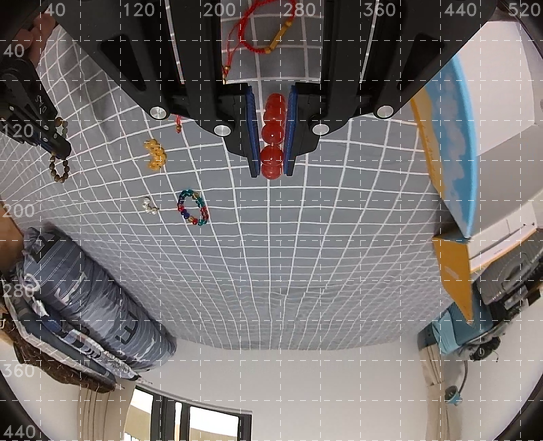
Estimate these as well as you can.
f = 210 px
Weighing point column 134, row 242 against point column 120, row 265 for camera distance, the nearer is point column 134, row 242.
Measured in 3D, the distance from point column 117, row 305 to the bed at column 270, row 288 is 0.62 meters.
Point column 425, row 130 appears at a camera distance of 0.18 meters.
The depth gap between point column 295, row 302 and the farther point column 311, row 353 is 0.31 meters.
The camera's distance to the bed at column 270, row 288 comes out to 0.54 meters.
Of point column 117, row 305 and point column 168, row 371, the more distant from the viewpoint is point column 168, row 371.
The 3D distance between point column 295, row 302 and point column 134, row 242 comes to 0.49 meters.
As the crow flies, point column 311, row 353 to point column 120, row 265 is 0.97 meters.
